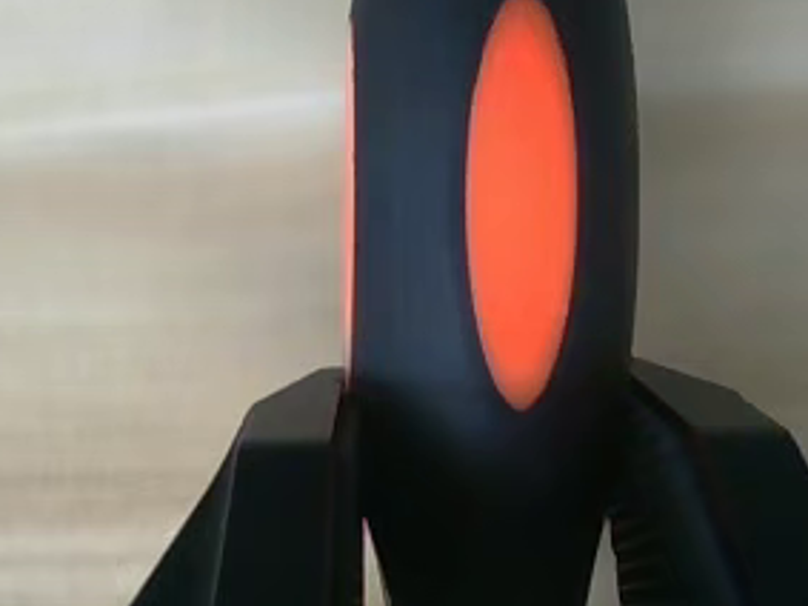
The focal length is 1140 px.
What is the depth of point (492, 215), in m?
0.08
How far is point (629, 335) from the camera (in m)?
0.09
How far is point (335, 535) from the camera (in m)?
0.07
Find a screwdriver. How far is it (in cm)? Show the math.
Position in the image: (489, 81)
Opposite edges: (355, 404), (623, 404)
Apparent span = 623 − 355 = 268 px
Actual span ≈ 2.1 cm
Depth = focal length × actual span / apparent span = 1140 × 2.1 / 268 = 8.9 cm
